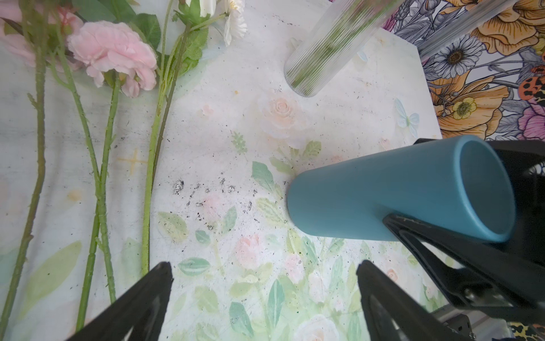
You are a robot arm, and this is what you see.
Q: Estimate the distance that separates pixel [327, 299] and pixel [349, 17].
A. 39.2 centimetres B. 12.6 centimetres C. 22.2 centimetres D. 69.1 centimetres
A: A.
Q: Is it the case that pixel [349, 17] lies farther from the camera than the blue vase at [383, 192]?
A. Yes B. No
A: A.
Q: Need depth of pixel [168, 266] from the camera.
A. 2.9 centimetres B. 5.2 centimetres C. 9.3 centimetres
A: C.
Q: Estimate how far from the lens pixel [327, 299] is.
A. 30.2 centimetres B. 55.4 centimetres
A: A.
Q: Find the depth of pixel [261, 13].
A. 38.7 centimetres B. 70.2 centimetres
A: A.
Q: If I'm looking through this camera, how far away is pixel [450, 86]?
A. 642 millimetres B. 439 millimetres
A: A.
